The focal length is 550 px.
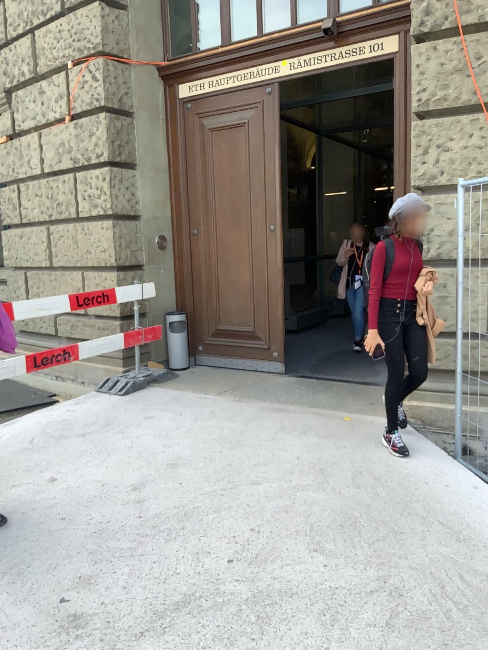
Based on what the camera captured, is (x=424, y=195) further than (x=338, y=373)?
No

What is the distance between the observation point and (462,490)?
3021mm

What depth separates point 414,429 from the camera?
386cm

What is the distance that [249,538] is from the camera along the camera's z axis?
8.65 ft

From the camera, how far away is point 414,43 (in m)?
3.70

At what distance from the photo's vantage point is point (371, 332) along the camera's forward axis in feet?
11.2

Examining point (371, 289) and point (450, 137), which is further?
point (450, 137)

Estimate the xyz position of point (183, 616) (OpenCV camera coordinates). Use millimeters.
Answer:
(-242, 1147, 2125)

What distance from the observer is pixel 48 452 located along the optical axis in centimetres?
375

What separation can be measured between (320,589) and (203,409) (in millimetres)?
2376

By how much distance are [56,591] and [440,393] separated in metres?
2.87

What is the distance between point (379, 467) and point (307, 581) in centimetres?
118

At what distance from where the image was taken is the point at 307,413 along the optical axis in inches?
168

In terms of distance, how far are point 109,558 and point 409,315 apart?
2238 millimetres

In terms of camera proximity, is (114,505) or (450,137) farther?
(450,137)

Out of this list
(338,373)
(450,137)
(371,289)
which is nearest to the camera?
(371,289)

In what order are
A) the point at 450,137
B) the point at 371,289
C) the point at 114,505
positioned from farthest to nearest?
the point at 450,137, the point at 371,289, the point at 114,505

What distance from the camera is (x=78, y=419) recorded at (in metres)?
4.34

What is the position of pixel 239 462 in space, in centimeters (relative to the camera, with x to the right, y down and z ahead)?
(-4, 89, 348)

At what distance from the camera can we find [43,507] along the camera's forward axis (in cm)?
302

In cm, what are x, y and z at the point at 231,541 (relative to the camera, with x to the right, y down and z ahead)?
(-7, 105, 262)

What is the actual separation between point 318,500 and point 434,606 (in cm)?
92

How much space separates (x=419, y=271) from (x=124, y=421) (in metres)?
2.46
